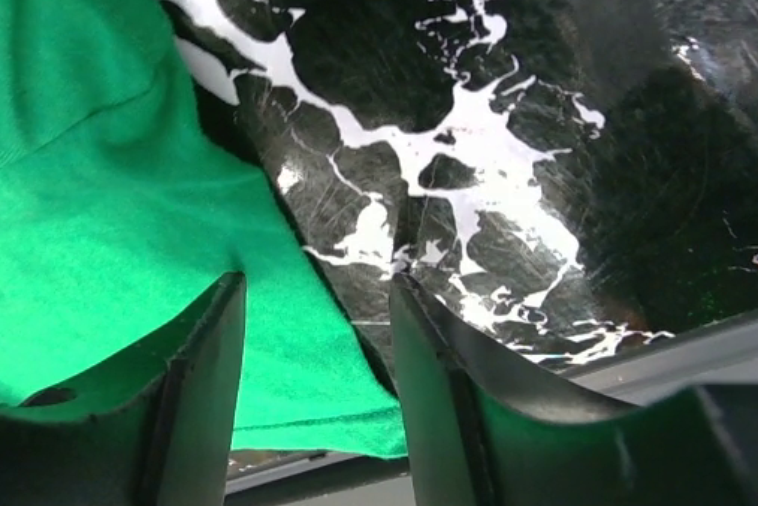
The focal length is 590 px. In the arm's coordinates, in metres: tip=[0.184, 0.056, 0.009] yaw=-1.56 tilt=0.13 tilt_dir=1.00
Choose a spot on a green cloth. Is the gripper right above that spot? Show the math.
Green cloth: pixel (63, 174)
Where the gripper would land: (317, 276)
Offset right in the picture ≈ -0.052 m
Offset up in the picture ≈ 0.040 m
Picture right, in the arm's axes = (cos(yaw), sin(yaw)) = (cos(-1.56), sin(-1.56)) = (0.011, -1.000)
Picture up, in the arm's axes = (-sin(yaw), cos(yaw)) = (1.000, 0.011)
Move = offset right × picture right + offset up × picture up = -0.052 × (0.011, -1.000) + 0.040 × (1.000, 0.011) = (0.039, 0.052) m
New position = tip + move = (0.184, 0.056) + (0.039, 0.052) = (0.223, 0.108) m
Length of the move = √(0.039² + 0.052²) = 0.065 m
Lined up (within 0.02 m)? 0.065 ≥ 0.02, so no
